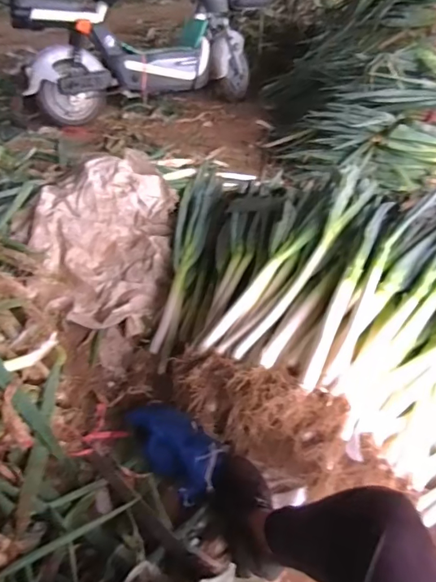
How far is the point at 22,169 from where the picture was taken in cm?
170.3

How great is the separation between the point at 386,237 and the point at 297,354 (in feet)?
1.350

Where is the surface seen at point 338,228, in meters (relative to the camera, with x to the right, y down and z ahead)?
(0.313, -0.162, 1.132)

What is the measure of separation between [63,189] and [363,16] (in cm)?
180.6

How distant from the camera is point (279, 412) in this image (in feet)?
2.647

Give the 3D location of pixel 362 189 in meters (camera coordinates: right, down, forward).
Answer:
(0.419, -0.294, 1.266)

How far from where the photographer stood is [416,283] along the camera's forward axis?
100.9 cm

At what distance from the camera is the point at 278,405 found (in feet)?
2.618

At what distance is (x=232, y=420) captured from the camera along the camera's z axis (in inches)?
33.85

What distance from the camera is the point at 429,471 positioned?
0.883 m

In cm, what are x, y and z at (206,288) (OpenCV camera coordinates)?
(-3.3, -0.8, 132.0)

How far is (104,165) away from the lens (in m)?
1.503

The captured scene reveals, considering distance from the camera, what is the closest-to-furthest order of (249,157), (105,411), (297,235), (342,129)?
(105,411), (297,235), (342,129), (249,157)

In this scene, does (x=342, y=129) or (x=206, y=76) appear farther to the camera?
(x=206, y=76)

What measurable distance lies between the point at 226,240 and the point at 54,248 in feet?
1.757

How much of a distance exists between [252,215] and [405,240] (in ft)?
1.554

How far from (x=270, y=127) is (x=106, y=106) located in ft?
3.019

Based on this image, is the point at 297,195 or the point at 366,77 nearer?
the point at 297,195

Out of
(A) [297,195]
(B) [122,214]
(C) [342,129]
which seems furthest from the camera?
(C) [342,129]

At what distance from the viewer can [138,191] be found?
58.83 inches

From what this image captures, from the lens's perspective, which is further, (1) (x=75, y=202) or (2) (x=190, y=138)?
(2) (x=190, y=138)

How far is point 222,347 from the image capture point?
961 millimetres

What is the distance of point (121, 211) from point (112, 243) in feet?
0.378
